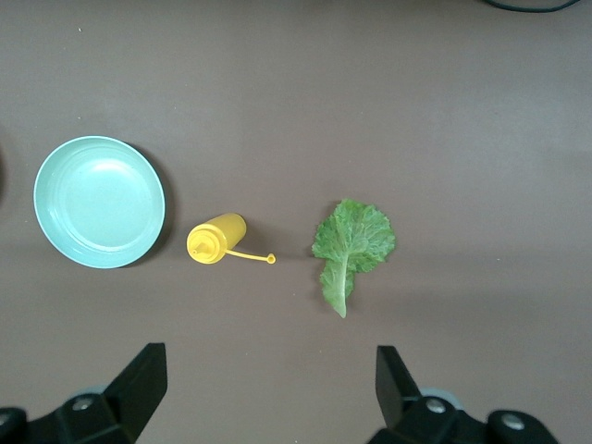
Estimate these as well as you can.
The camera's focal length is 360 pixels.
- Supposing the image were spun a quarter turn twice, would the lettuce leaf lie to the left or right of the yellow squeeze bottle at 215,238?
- left
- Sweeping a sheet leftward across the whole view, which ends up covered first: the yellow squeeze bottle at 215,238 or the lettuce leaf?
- the lettuce leaf
